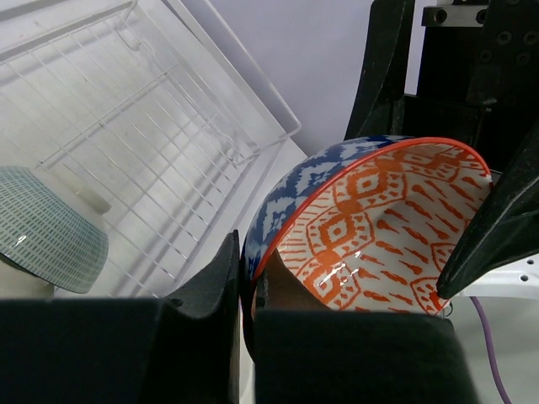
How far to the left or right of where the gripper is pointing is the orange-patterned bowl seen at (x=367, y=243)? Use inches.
About 2.3 inches to the right, I think.
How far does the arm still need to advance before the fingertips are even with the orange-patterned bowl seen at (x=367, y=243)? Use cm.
Around 1.5 centimetres to go.
